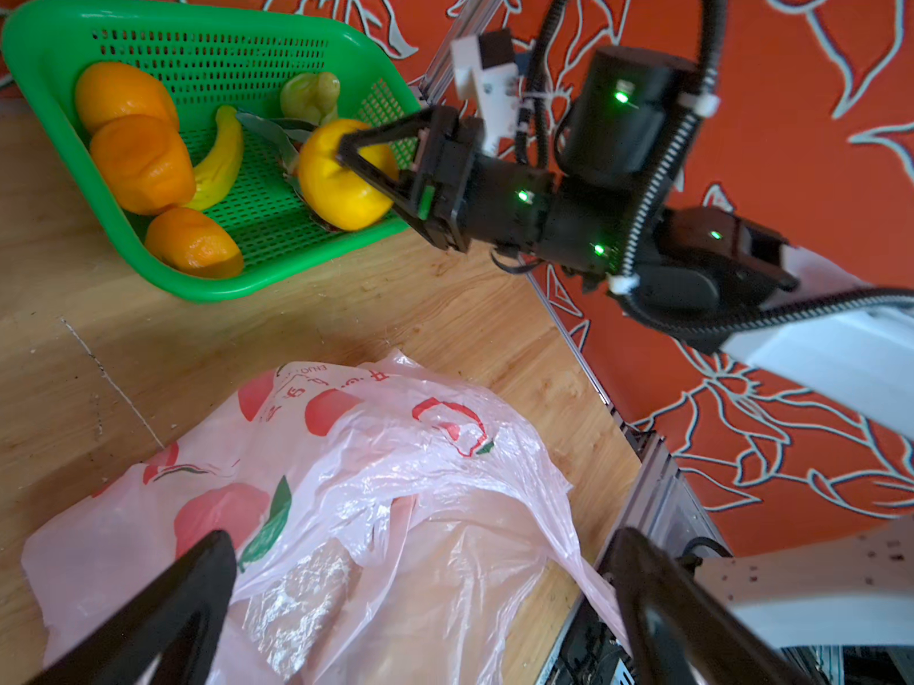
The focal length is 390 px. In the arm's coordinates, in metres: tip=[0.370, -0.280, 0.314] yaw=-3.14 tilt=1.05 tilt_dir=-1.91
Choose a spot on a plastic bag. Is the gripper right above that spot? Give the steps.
Plastic bag: pixel (380, 486)
Where the gripper would land: (288, 552)
Error right in the picture ≈ 0.047 m
Error up in the picture ≈ 0.031 m
Picture right, in the arm's axes = (cos(yaw), sin(yaw)) = (cos(-3.14), sin(-3.14)) = (-1.000, -0.002)
Picture up, in the arm's axes = (-sin(yaw), cos(yaw)) = (0.002, -1.000)
Move = error right * picture right + error up * picture up = 0.047 * (-1.000, -0.002) + 0.031 * (0.002, -1.000) = (-0.047, -0.031) m
Target = tip + move = (0.370, -0.280) + (-0.047, -0.031) = (0.323, -0.311) m
Length of the move = sqrt((-0.047)^2 + (-0.031)^2) = 0.056 m
Lined up (within 0.02 m)? 0.056 >= 0.02, so no
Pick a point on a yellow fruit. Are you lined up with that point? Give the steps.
Yellow fruit: pixel (339, 193)
Where the gripper would land: (288, 552)
Error right in the picture ≈ 0.006 m
Error up in the picture ≈ 0.246 m
Picture right, in the arm's axes = (cos(yaw), sin(yaw)) = (cos(-3.14), sin(-3.14)) = (-1.000, -0.002)
Picture up, in the arm's axes = (-sin(yaw), cos(yaw)) = (0.002, -1.000)
Move = error right * picture right + error up * picture up = 0.006 * (-1.000, -0.002) + 0.246 * (0.002, -1.000) = (-0.006, -0.246) m
Target = tip + move = (0.370, -0.280) + (-0.006, -0.246) = (0.364, -0.526) m
Length of the move = sqrt((-0.006)^2 + (-0.246)^2) = 0.246 m
Lined up (within 0.02 m)? 0.246 >= 0.02, so no
